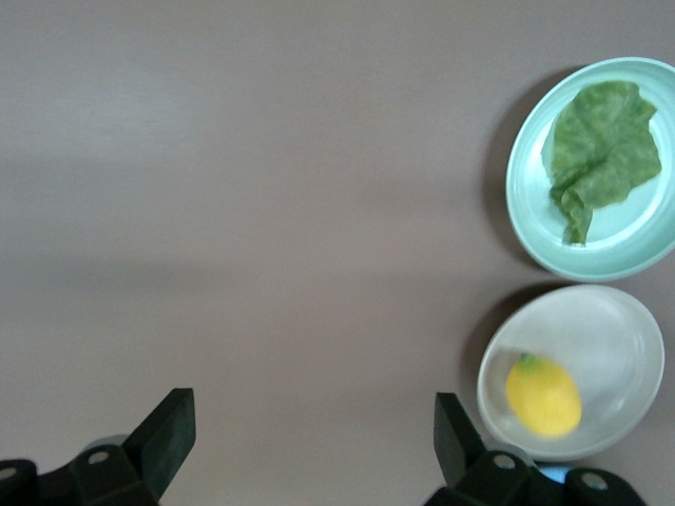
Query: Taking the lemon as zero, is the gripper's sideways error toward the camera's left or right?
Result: Left.
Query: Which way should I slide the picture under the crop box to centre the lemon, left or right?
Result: Left.
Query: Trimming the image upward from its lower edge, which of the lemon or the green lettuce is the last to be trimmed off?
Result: The green lettuce.
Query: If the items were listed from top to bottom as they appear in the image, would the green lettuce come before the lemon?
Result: Yes.
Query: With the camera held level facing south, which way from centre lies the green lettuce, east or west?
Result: West.
